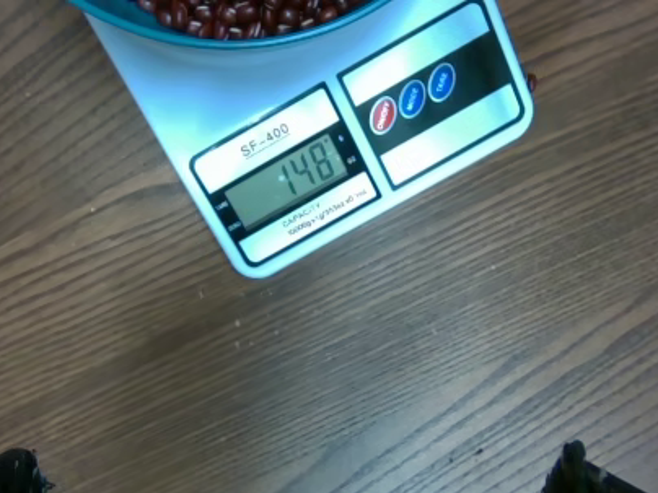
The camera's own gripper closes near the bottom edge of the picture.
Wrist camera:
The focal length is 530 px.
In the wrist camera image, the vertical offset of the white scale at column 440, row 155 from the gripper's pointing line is 0.024 m up.
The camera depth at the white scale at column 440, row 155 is 0.237 m.
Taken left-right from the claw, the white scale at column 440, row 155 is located 0.062 m right.
